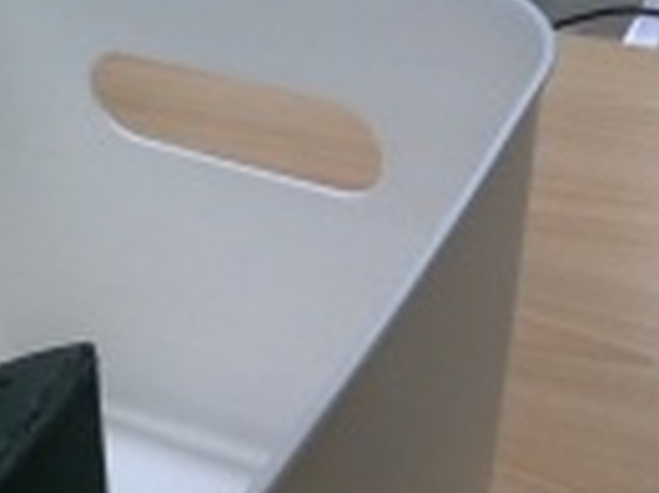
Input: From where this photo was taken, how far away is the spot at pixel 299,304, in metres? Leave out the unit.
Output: 0.287
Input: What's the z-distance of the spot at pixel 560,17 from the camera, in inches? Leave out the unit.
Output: 77.4
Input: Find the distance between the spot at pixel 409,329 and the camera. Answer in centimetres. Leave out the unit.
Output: 16.5
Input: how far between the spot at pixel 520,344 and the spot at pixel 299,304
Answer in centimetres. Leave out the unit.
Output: 10.0
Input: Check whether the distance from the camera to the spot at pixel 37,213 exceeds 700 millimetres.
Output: no
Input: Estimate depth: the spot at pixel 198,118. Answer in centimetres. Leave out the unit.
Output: 48.1
